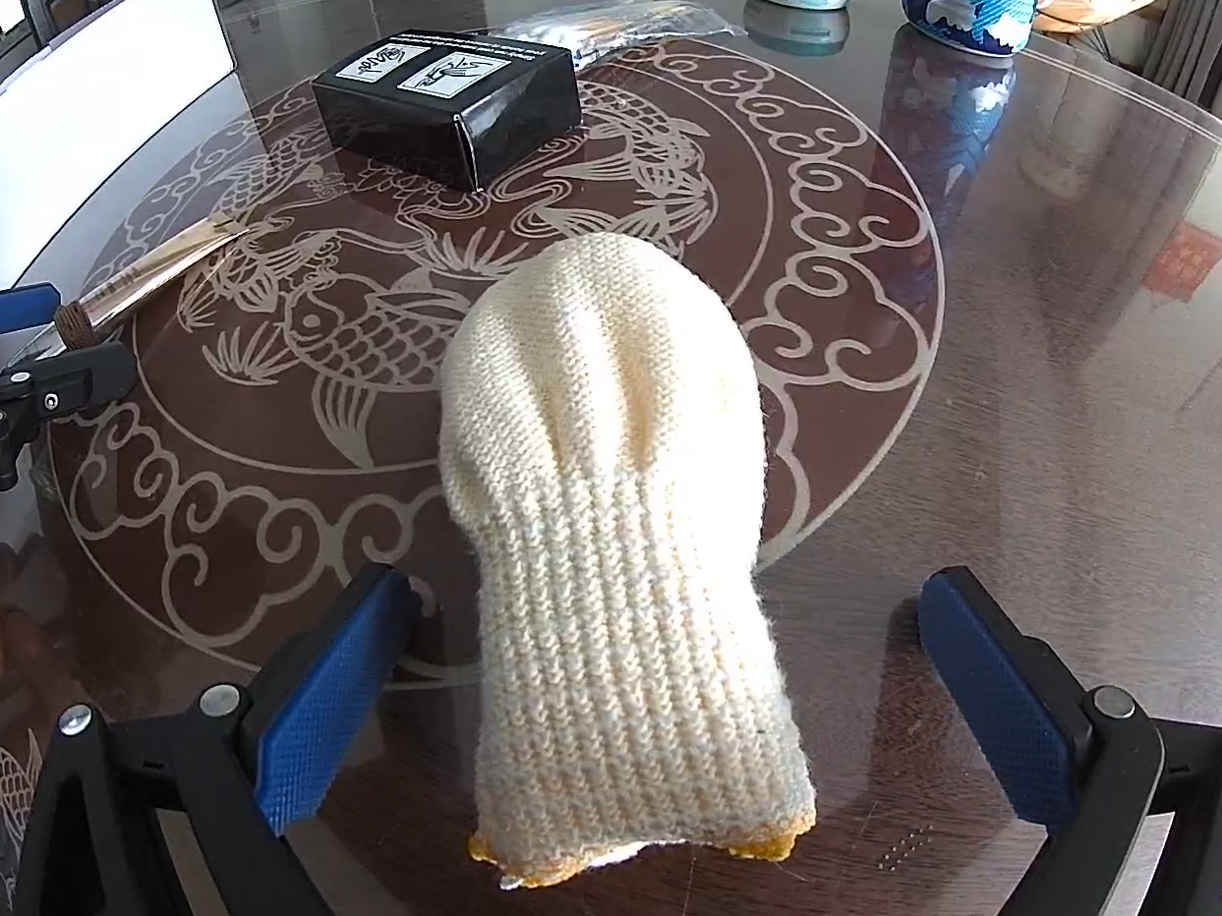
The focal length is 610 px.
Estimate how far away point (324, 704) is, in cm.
7.2
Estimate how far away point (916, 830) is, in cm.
8.6
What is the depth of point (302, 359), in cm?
15.3
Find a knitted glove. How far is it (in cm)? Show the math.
Location: (604, 447)
Edge pixels: (481, 569), (757, 539)
Size in the image = √((757 - 481)² + (569 - 539)²) = 278 px
Actual size ≈ 4.4 cm
Depth = focal length × actual size / size in the image = 610 × 4.4 / 278 = 9.7 cm
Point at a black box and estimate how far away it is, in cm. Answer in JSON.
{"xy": [456, 109], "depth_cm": 17.0}
